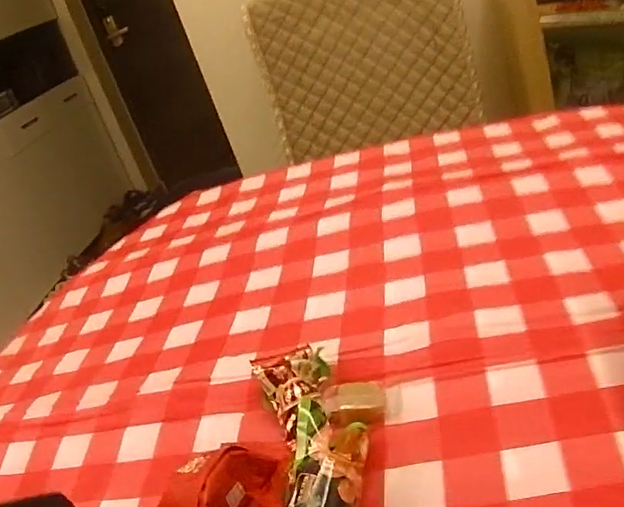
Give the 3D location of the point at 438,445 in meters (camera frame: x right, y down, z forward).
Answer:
(0.060, 0.090, 0.258)

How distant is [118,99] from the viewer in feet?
10.20

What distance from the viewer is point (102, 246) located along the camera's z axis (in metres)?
2.71

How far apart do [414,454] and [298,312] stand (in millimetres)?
161

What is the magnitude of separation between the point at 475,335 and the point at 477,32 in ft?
3.74

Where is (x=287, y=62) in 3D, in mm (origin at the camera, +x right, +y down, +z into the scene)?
(-53, -399, 1156)

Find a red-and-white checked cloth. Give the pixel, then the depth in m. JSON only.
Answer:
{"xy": [495, 284], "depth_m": 0.356}

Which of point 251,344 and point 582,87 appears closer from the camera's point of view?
point 251,344

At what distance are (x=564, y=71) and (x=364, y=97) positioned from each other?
493 millimetres

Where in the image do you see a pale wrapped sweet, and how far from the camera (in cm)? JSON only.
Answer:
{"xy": [357, 401], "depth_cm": 28.4}

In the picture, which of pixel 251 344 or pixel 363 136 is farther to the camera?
pixel 363 136

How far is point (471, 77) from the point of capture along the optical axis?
3.679 feet

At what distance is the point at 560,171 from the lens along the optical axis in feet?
1.51

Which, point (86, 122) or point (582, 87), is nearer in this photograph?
point (582, 87)

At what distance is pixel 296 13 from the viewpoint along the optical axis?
111.7 cm

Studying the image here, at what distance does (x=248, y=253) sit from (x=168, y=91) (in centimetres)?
285.6

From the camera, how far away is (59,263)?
2532mm

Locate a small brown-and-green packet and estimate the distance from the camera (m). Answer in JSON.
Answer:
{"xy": [290, 380], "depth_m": 0.300}

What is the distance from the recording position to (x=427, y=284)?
0.38 m

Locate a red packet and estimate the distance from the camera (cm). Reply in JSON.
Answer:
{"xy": [216, 488], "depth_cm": 24.7}

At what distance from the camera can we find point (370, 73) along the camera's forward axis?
3.773 feet
